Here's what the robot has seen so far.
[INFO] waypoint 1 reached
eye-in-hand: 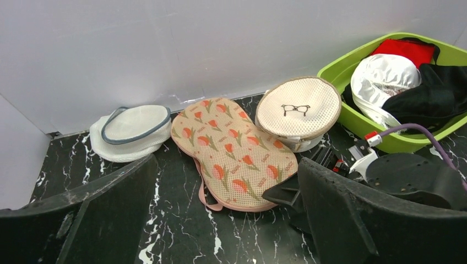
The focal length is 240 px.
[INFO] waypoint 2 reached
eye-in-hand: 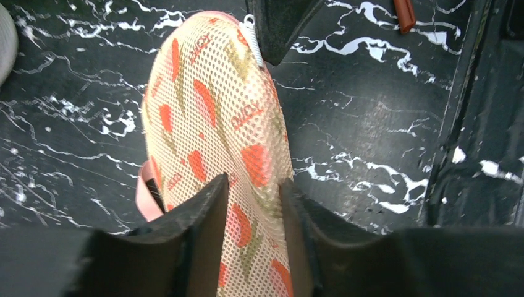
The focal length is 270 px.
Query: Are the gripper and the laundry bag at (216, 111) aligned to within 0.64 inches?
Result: no
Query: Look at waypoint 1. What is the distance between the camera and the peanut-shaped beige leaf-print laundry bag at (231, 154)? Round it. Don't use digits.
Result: eighteen inches
